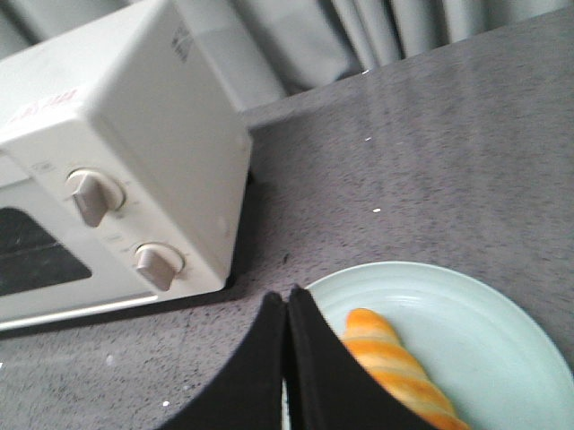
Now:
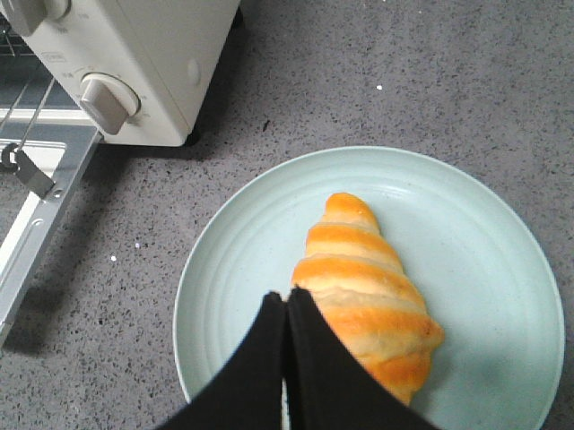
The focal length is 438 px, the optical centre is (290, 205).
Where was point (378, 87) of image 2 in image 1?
[376, 210]
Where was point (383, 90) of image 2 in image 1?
[380, 212]
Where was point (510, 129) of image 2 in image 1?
[498, 226]
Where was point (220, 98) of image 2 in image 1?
[244, 242]
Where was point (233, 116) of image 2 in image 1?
[257, 255]
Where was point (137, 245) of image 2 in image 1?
[185, 387]
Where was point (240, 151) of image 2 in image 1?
[267, 285]
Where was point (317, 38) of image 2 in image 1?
[319, 179]
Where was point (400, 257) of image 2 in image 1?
[423, 361]
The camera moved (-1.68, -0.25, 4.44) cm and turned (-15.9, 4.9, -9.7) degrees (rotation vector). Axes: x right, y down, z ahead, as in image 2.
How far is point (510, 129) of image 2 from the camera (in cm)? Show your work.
Same point in image 1: (498, 226)
Lens distortion: small
Without the rotation = (498, 226) rotated by (15.9, -4.9, 9.7) degrees = (460, 136)
Shift in x = 460 - 510 = -50 px
Pixels from centre = 460 - 290 = 170 px
Depth = (focal length * move right - pixels from centre * move ahead) / shift = (438 * (-1.68) - 170 * 4.44) / (-50) = (-735.84 - 754.8) / (-50) = -1490.64 / (-50) = 29.8 cm
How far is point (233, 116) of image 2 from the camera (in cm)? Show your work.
Same point in image 1: (257, 255)
Lens distortion: small
Without the rotation = (257, 255) rotated by (15.9, -4.9, 9.7) degrees = (221, 123)
Shift in x = 221 - 233 = -12 px
Pixels from centre = 221 - 290 = -69 px
Depth = (focal length * move right - pixels from centre * move ahead) / shift = (438 * (-1.68) - (-69) * 4.44) / (-12) = (-735.84 - (-306.36)) / (-12) = -429.48 / (-12) = 35.8 cm
